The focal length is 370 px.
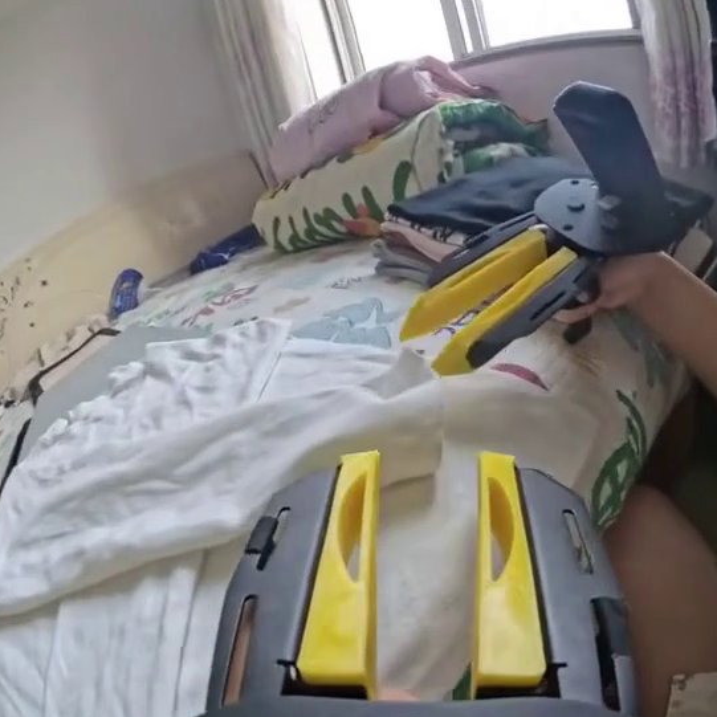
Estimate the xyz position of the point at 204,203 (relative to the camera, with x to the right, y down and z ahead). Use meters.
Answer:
(-1.177, -1.204, 2.695)

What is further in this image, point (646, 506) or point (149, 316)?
point (149, 316)

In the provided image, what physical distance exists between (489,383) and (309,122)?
159.7 centimetres

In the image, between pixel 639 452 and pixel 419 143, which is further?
pixel 419 143

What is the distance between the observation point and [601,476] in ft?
1.004

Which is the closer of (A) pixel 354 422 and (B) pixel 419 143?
(A) pixel 354 422

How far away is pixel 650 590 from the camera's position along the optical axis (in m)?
0.318

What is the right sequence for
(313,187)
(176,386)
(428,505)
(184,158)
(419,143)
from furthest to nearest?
(184,158) → (313,187) → (419,143) → (176,386) → (428,505)

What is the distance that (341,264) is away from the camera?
1.042 m

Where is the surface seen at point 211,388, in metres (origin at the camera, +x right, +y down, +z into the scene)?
(-0.202, 0.034, 0.500)

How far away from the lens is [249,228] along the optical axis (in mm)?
2643

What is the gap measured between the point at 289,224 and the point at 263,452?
145.1 centimetres

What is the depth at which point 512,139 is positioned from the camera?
1.145 meters

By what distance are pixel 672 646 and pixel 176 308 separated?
1.736m

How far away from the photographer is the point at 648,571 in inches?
13.04

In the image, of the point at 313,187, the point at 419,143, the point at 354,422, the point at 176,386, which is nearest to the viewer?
the point at 354,422

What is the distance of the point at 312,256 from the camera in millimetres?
1360

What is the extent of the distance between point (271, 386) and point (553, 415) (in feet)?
1.064

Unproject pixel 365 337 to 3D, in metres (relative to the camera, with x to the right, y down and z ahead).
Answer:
(0.009, -0.032, 0.561)

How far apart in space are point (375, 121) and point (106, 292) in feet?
6.915

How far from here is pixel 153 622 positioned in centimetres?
20.7

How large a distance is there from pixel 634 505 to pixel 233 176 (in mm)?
3226

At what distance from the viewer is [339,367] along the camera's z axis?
454 millimetres
